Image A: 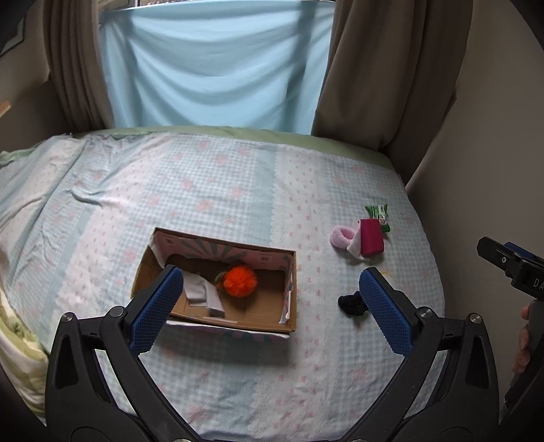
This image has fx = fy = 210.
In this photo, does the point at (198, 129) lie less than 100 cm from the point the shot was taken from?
Yes.
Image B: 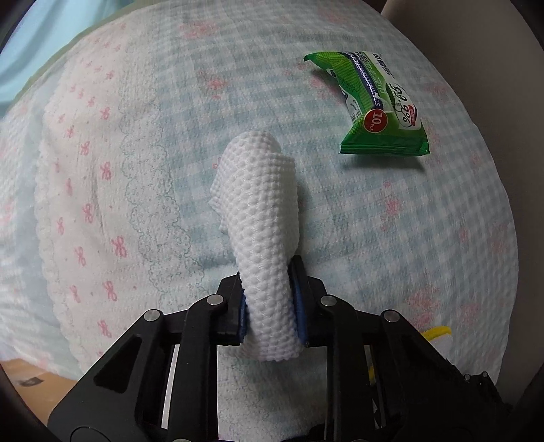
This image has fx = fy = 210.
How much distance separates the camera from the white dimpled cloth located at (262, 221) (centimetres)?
Approx. 9.1 cm.
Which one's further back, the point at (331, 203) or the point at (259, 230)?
The point at (331, 203).
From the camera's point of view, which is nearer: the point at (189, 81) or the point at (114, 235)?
The point at (114, 235).
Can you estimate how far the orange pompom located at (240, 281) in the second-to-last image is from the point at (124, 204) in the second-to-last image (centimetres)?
Approx. 47.1 cm.
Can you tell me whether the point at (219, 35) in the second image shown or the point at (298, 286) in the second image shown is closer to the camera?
The point at (298, 286) in the second image shown.
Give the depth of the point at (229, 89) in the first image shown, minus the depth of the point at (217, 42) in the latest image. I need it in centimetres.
78.4 cm.
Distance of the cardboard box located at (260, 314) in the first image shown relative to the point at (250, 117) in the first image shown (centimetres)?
Approx. 98.5 cm.
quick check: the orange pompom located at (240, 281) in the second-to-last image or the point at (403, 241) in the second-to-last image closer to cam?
The orange pompom located at (240, 281) in the second-to-last image.
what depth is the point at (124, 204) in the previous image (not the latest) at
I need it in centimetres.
Approx. 56.2 cm.
